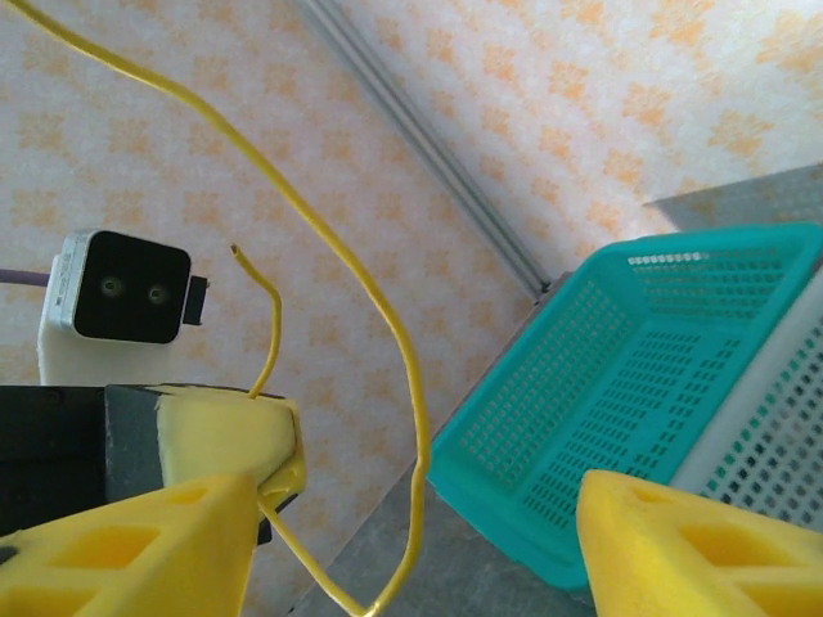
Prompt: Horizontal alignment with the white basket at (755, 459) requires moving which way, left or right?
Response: From what I can see, right.

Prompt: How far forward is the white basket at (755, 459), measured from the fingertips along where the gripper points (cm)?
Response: Around 18.2 cm to go.

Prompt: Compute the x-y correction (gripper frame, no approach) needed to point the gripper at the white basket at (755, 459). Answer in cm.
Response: Go 22.3 cm right and 16.3 cm down.

